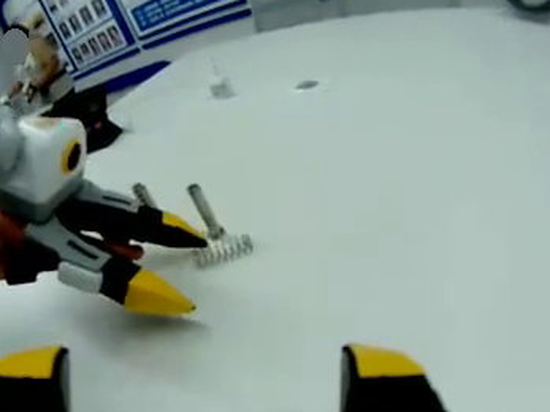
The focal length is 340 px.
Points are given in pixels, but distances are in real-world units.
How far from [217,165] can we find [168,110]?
345 millimetres

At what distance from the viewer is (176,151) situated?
49.2 cm

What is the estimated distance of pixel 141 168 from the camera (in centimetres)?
48.3

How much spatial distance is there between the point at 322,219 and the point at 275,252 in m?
0.051

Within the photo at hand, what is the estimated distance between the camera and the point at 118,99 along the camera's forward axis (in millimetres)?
3205

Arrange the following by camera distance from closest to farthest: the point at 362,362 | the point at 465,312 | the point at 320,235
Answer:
the point at 362,362, the point at 465,312, the point at 320,235

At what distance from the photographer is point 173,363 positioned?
213 mm

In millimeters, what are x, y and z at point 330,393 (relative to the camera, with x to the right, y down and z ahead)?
(37, 109, 172)

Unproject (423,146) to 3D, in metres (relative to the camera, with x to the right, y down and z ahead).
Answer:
(0.162, -0.060, 0.328)

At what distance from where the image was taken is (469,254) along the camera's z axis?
21.6 centimetres

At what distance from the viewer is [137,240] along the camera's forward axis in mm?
278

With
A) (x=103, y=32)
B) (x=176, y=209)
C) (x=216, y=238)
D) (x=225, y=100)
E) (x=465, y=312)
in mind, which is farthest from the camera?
(x=103, y=32)

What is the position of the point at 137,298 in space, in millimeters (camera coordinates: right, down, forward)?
(-90, 64, 203)

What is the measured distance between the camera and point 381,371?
0.272 ft

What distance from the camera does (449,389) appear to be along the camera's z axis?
0.498 ft

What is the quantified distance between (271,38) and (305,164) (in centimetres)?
75.6

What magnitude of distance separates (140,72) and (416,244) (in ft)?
10.646

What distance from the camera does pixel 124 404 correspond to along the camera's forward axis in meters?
0.189

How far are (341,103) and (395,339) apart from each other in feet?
1.147

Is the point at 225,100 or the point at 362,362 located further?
the point at 225,100

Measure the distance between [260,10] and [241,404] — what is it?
2.125 metres

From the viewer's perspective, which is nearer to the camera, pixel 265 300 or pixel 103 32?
pixel 265 300

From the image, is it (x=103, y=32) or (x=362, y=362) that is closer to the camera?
(x=362, y=362)
